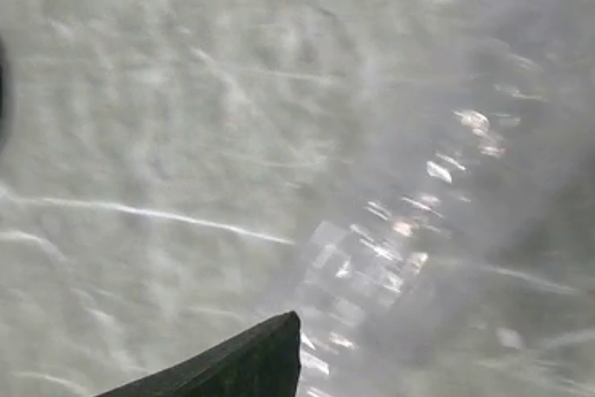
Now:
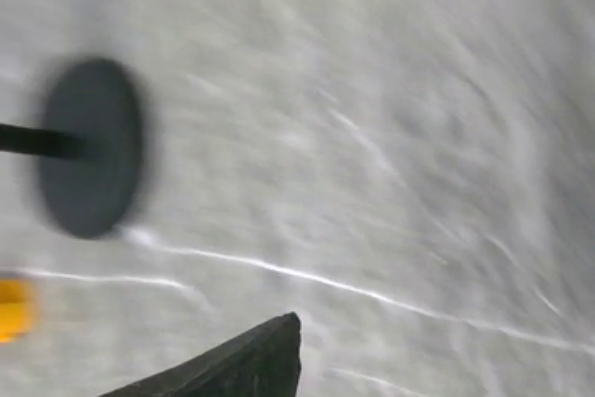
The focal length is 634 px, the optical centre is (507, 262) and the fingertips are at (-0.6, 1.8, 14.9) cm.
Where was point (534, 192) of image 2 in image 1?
[384, 113]
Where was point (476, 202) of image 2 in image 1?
[328, 126]
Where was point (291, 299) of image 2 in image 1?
[148, 240]
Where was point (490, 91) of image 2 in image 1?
[341, 16]
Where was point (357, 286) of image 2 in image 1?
[213, 220]
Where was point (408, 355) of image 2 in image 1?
[263, 286]
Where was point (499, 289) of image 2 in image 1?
[350, 211]
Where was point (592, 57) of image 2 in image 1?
out of view
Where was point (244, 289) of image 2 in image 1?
[101, 235]
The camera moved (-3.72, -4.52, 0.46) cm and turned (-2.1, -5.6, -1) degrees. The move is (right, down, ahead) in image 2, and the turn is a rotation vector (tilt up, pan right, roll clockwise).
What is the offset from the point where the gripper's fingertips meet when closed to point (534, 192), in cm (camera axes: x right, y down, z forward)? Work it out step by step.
In image 1: (384, 113)
Lens distortion: small
With the camera's turn undone = (384, 113) rotated by (2.1, 5.6, 1) degrees = (449, 89)
Disparity in y = 89 − 192 = -103 px
Pixels from centre = 89 − 262 = -173 px
Depth = (focal length × move down − pixels from centre × move ahead) / disparity = (634 × (-4.52) − (-173) × 0.46) / (-103) = (-2865.68 − (-79.58)) / (-103) = -2786.1 / (-103) = 27.0 cm
Right of the camera = (x − centre x) × depth / focal length = (534 − 507) × 27.0 / 634 = 1.1 cm
Down from the camera = (y − centre y) × depth / focal length = (192 − 262) × 27.0 / 634 = -3.0 cm
Offset = (right, down, depth) − fingertips = (1.1, -3.0, 27.0) − (-0.6, 1.8, 14.9) = (1.7, -4.8, 12.1) cm
Between the fingers? no
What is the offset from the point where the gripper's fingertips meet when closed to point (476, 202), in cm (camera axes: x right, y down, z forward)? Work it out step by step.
In image 1: (328, 126)
Lens distortion: small
With the camera's turn undone = (328, 126) rotated by (2.1, 5.6, 1) degrees = (395, 102)
Disparity in y = 102 − 202 = -100 px
Pixels from centre = 102 − 262 = -160 px
Depth = (focal length × move down − pixels from centre × move ahead) / disparity = (634 × (-4.52) − (-160) × 0.46) / (-100) = (-2865.68 − (-73.6)) / (-100) = -2792.08 / (-100) = 27.9 cm
Right of the camera = (x − centre x) × depth / focal length = (476 − 507) × 27.9 / 634 = -1.4 cm
Down from the camera = (y − centre y) × depth / focal length = (202 − 262) × 27.9 / 634 = -2.6 cm
Offset = (right, down, depth) − fingertips = (-1.4, -2.6, 27.9) − (-0.6, 1.8, 14.9) = (-0.8, -4.4, 13.0) cm
Between the fingers? no
